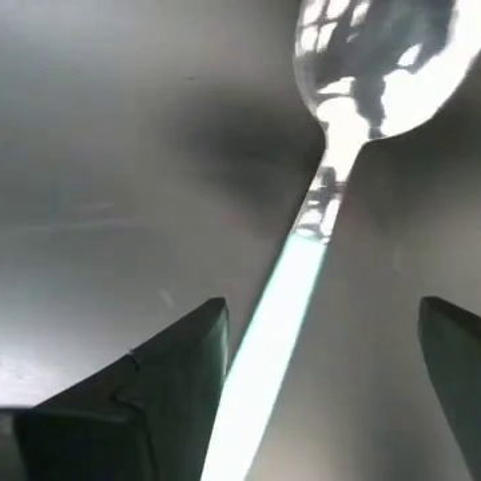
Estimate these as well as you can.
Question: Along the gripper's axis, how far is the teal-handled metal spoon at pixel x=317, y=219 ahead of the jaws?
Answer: approximately 0.033m

